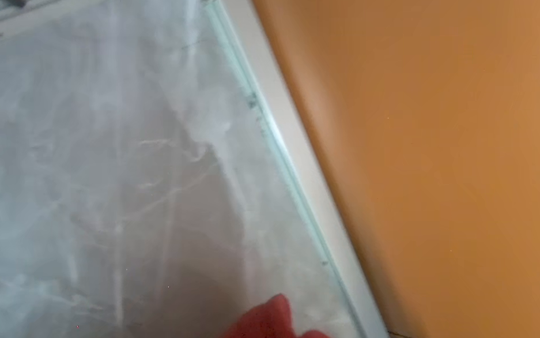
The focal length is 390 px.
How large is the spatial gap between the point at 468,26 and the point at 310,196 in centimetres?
12.8

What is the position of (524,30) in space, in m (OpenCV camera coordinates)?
(0.100, -0.051, 0.143)

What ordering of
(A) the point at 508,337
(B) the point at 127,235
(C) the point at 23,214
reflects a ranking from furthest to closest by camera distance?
(A) the point at 508,337
(B) the point at 127,235
(C) the point at 23,214

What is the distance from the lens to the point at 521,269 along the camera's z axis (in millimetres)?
198

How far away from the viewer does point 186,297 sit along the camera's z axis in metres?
0.169

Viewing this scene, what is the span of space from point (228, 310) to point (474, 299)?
6.36 inches

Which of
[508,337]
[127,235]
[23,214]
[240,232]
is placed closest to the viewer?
[23,214]

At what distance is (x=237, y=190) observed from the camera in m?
0.188

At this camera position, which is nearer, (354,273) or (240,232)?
(240,232)

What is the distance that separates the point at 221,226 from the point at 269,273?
0.039m

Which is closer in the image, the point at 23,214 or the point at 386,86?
the point at 23,214

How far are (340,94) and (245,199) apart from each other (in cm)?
8.0

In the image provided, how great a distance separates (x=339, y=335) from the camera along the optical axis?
0.238 meters

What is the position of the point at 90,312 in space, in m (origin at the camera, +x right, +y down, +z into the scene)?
(-0.063, 0.048, 0.145)

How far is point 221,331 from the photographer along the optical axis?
18.0 centimetres

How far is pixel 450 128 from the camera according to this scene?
184mm

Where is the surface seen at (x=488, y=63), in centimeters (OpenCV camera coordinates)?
(9.4, -4.2, 15.8)

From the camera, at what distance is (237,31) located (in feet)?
0.692

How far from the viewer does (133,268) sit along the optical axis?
155 mm

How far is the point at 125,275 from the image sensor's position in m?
0.153

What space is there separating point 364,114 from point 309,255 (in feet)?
0.268

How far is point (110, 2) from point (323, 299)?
0.175 metres

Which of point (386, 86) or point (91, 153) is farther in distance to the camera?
point (386, 86)
